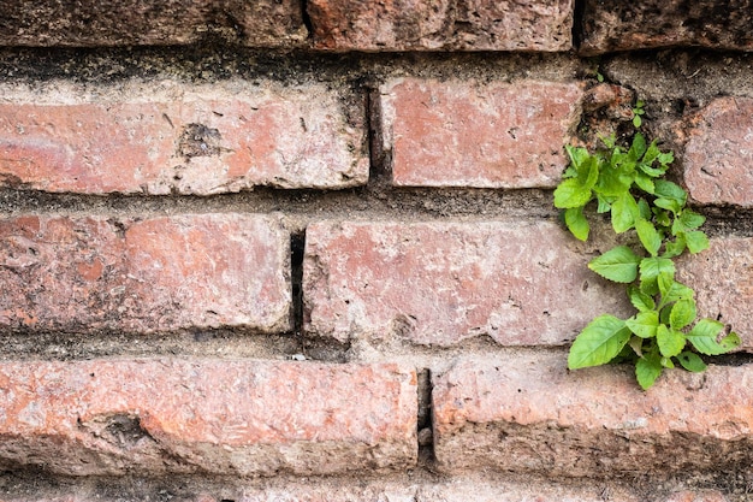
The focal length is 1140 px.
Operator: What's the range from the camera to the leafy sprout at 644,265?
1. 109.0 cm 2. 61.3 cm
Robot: 2
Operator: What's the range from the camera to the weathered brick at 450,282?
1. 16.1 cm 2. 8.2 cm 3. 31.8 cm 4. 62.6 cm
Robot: 4
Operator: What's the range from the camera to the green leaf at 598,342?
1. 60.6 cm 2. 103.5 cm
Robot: 1
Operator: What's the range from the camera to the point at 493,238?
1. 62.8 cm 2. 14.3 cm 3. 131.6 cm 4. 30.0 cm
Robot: 1
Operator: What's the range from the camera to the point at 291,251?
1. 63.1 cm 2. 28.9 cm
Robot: 1
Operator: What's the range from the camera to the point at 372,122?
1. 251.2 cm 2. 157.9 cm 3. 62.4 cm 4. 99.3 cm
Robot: 3
